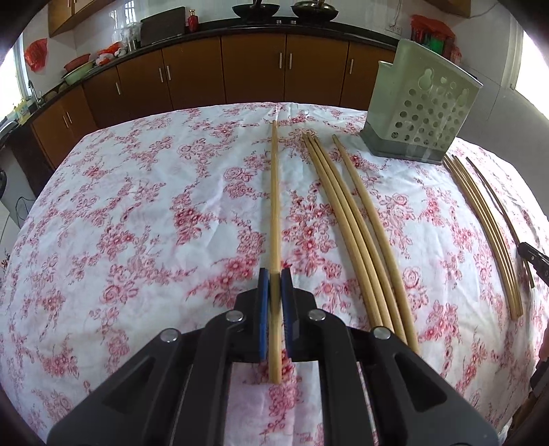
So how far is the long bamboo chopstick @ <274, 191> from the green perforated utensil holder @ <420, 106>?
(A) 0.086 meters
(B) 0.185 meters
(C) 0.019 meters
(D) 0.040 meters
B
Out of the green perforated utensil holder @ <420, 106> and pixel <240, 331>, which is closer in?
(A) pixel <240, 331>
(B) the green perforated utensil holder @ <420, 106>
A
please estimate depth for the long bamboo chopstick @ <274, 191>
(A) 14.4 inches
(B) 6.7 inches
B
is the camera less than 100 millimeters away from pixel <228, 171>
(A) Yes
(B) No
B
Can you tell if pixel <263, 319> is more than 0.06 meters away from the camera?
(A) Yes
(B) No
A
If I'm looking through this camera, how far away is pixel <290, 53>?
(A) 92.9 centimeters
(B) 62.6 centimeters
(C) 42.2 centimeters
A
